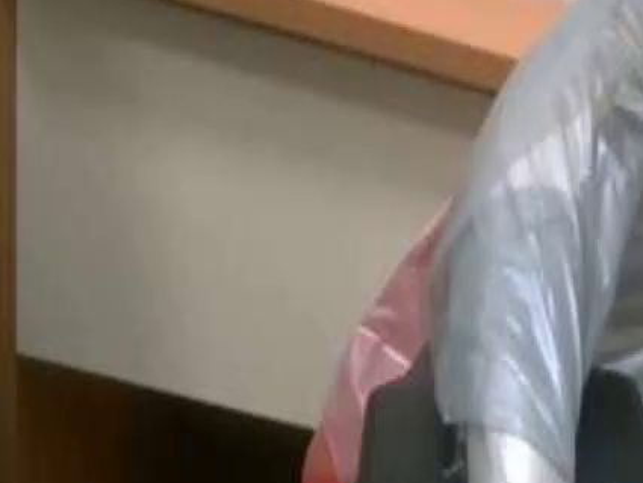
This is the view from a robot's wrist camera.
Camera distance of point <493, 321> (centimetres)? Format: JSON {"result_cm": 11.5}
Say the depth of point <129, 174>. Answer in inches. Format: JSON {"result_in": 14.8}
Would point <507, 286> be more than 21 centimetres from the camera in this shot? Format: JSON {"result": false}
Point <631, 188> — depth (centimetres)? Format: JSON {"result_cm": 13.3}
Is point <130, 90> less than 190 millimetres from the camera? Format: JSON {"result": false}
